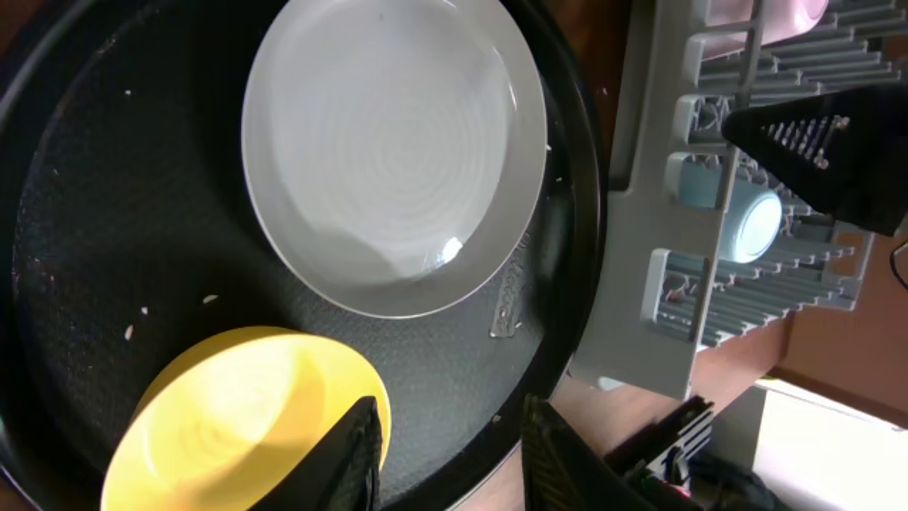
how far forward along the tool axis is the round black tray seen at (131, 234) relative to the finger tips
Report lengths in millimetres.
106 mm

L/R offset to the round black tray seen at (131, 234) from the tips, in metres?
0.136 m left

